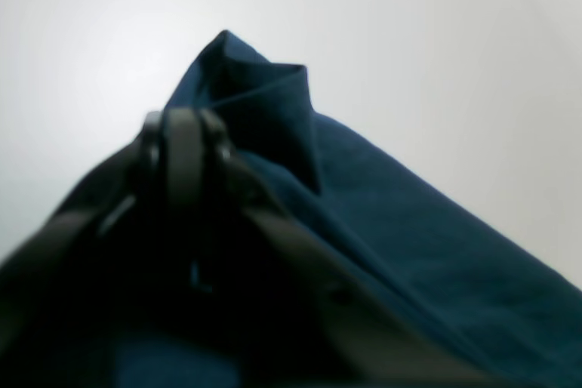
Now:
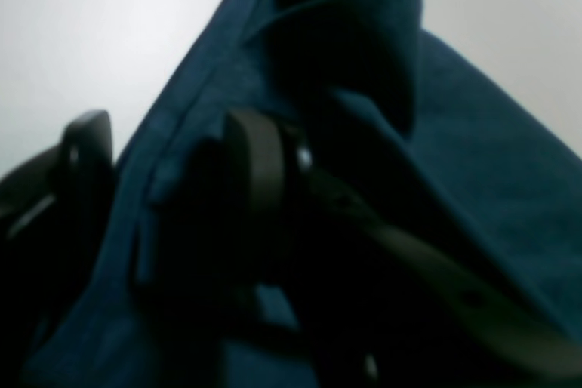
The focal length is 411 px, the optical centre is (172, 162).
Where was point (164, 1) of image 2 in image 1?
[116, 114]
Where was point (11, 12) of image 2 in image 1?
out of view
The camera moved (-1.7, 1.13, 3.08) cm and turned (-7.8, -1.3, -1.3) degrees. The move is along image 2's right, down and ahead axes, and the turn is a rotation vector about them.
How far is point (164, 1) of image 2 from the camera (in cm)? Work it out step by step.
Match in image 1: (116, 114)
Lens distortion: small
Without the rotation = (116, 114) rotated by (7.8, 1.3, 1.3) degrees = (126, 55)
Disparity in y = 55 - 1 = 54 px
Pixels from centre = 55 - 162 = -107 px
Depth = (focal length * move down - pixels from centre * move ahead) / disparity = (411 * 1.13 - (-107) * 3.08) / 54 = (464.43 - (-329.56)) / 54 = 793.99 / 54 = 14.7 cm
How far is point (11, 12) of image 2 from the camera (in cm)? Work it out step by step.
Match in image 1: out of view, so can't triangulate
Estimated depth ~ 13.1 cm
